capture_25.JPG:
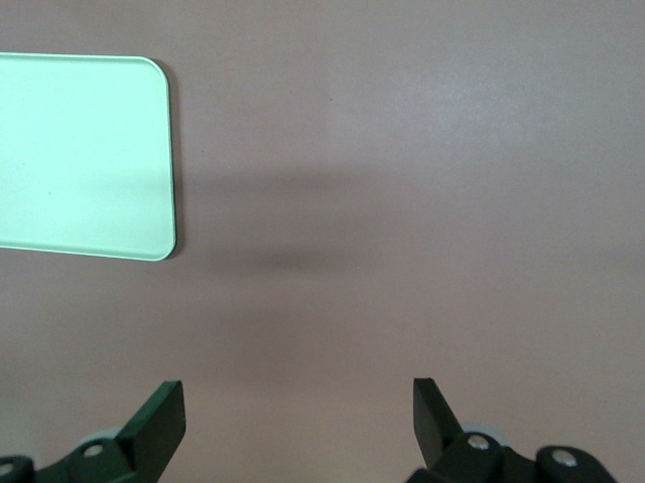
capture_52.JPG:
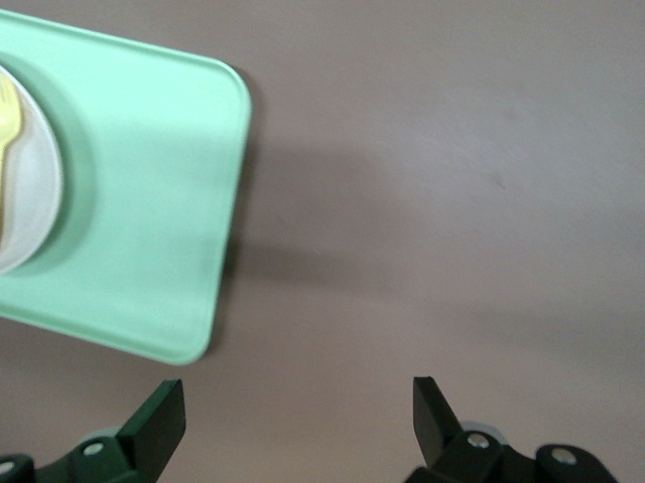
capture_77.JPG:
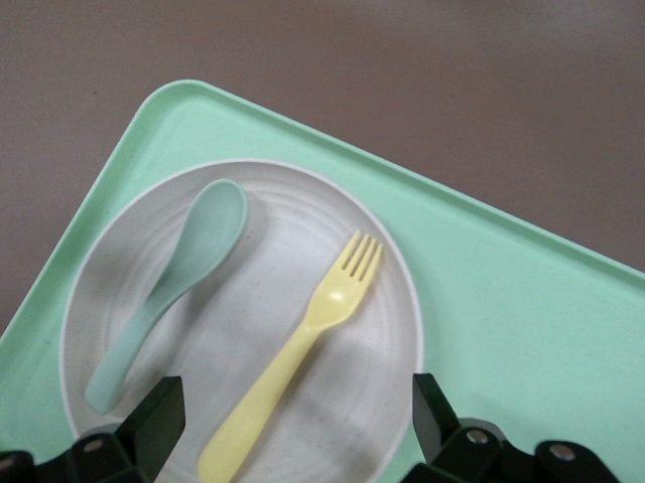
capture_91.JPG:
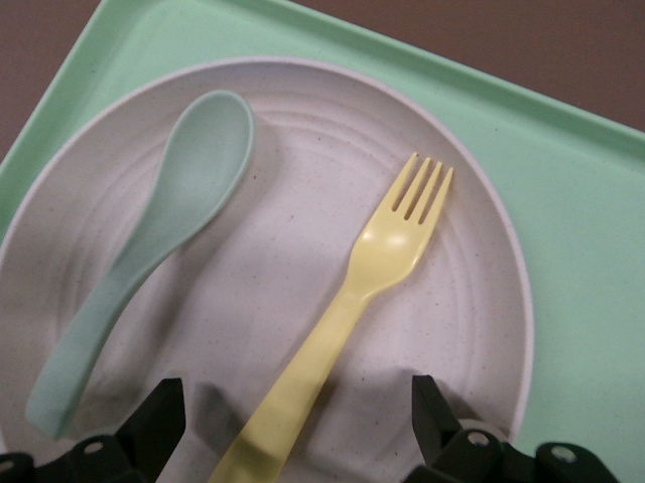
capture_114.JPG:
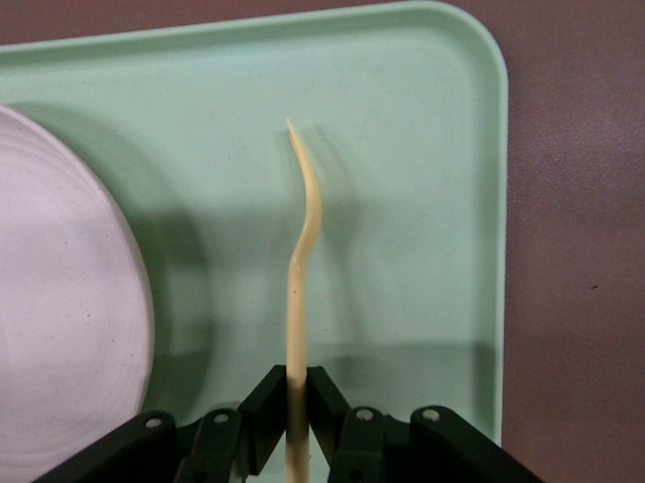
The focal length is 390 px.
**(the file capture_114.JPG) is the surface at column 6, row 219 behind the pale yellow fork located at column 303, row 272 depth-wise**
yes

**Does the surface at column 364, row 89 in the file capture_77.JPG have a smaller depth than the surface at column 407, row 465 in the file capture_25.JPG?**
yes

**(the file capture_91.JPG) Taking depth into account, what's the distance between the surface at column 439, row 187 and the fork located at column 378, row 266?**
3.9 cm

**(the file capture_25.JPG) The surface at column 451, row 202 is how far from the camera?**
48.2 cm

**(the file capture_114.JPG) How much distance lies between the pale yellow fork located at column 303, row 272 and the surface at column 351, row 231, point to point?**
2.8 cm

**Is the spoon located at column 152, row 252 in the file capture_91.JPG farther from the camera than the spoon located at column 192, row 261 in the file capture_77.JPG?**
no

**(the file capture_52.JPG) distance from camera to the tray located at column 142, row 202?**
33.6 cm

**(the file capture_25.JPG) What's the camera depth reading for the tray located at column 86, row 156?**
53.0 cm

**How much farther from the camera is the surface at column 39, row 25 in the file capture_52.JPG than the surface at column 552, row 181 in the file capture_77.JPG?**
8.5 cm

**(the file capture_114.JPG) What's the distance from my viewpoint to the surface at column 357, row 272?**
17.0 cm

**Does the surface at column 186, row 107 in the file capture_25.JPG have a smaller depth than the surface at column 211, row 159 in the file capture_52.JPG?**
no

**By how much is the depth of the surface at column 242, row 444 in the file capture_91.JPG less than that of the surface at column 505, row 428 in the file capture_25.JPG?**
41.0 cm

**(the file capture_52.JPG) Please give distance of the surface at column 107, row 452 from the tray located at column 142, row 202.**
27.0 cm

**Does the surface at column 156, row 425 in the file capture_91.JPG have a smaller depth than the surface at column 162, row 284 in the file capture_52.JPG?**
yes

